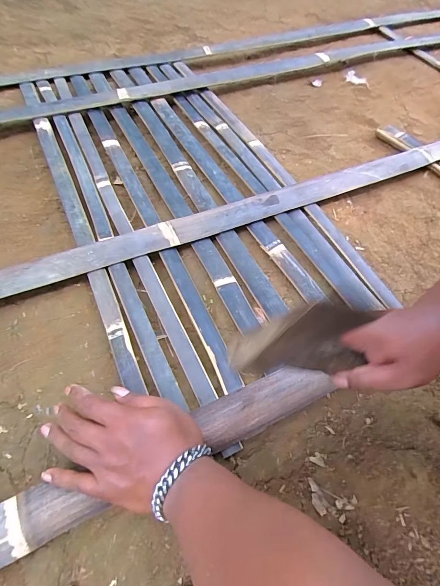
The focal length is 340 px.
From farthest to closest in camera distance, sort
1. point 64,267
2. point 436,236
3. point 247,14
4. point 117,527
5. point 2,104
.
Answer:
1. point 247,14
2. point 2,104
3. point 436,236
4. point 64,267
5. point 117,527

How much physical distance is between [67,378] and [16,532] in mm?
155

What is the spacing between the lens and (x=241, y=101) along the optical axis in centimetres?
79.8

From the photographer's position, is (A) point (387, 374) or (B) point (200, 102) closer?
(A) point (387, 374)

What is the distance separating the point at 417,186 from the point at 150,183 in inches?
20.59

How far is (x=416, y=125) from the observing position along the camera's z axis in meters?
0.80

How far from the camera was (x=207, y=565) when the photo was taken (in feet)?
0.69

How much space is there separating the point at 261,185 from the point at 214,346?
326 millimetres

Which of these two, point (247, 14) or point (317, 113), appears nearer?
point (317, 113)

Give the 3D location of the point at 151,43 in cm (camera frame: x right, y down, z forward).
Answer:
(-18.9, -69.2, 94.2)

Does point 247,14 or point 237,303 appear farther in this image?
point 247,14

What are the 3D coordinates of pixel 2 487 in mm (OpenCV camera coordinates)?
(-226, 203, 354)

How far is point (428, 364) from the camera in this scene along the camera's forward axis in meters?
0.30

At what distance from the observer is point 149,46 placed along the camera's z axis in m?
0.94

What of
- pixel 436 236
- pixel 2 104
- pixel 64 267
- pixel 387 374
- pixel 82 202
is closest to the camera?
pixel 387 374

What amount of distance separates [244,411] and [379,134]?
2.296 ft

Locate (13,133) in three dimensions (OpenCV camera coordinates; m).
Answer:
(-0.409, -0.316, 0.674)

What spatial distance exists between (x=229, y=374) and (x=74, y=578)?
0.24 meters

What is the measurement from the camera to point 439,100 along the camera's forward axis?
0.86 m

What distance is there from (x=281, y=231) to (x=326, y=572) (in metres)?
0.49

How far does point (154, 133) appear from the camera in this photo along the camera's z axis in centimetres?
67.8

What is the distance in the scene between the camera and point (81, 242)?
1.684 feet

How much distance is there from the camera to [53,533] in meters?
0.32
